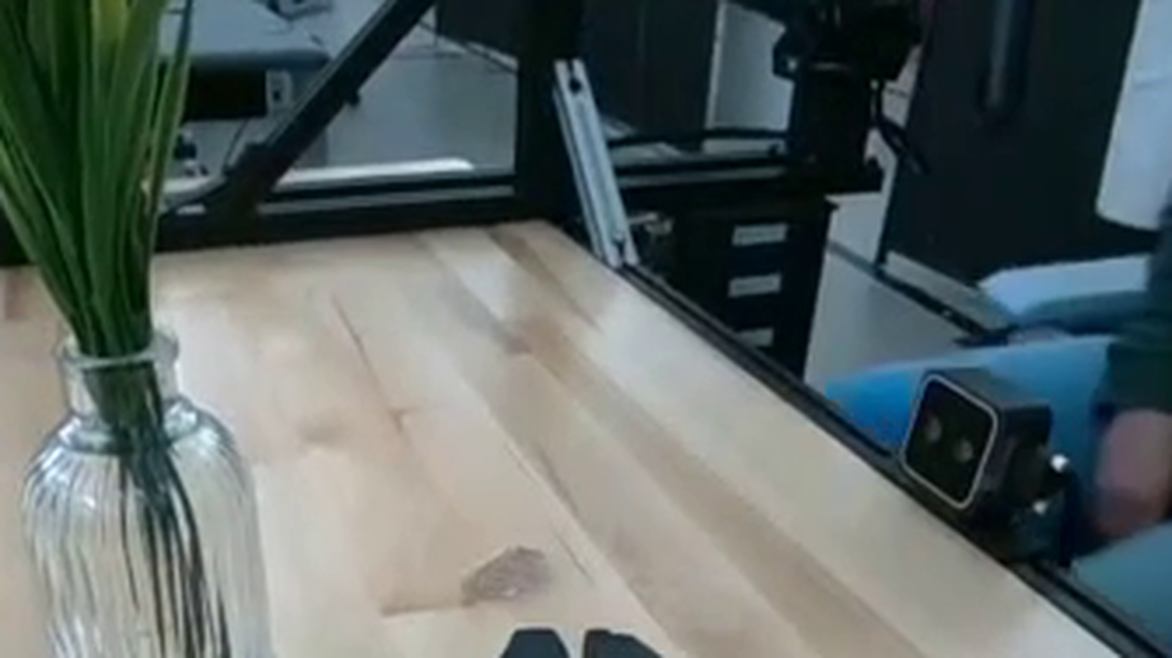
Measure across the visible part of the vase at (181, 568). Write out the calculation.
Real span ≈ 5.6 cm
Edges: (42, 590), (260, 557)
Span in the image = √((260 − 42)² + (590 − 557)²) = 220 px
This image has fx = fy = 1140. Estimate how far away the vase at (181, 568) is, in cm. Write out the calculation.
Distance = focal length × real span / span in the image = 1140 × 5.6 / 220 = 29.0 cm
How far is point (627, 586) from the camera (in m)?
0.417
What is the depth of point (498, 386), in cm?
56.0
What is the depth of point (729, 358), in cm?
59.4
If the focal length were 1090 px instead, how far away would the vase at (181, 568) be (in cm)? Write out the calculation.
Distance = focal length × real span / span in the image = 1090 × 5.6 / 220 = 27.7 cm
